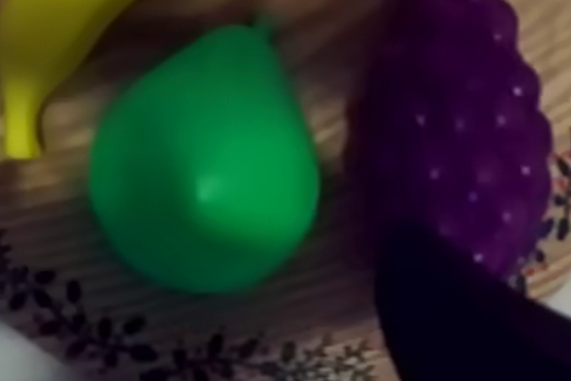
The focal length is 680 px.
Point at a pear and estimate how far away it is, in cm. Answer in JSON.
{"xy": [201, 154], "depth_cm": 16.5}
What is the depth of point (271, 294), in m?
0.211
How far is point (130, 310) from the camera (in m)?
0.206
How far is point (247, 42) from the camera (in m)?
0.190
